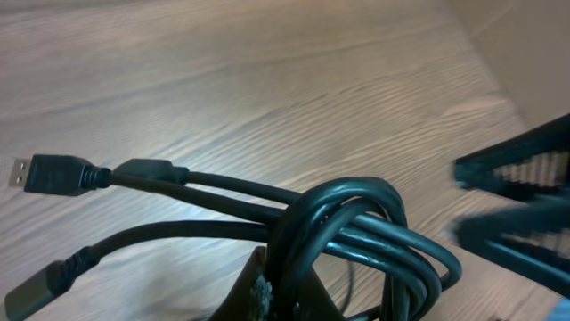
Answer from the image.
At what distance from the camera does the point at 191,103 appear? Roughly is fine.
18 inches
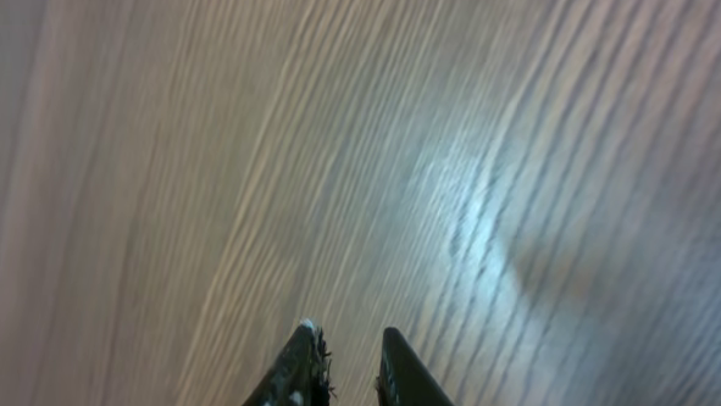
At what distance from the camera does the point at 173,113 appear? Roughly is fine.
14 inches
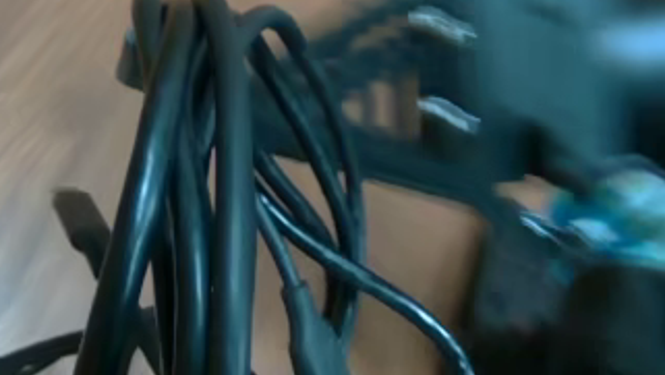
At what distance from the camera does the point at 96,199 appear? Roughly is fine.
16 inches
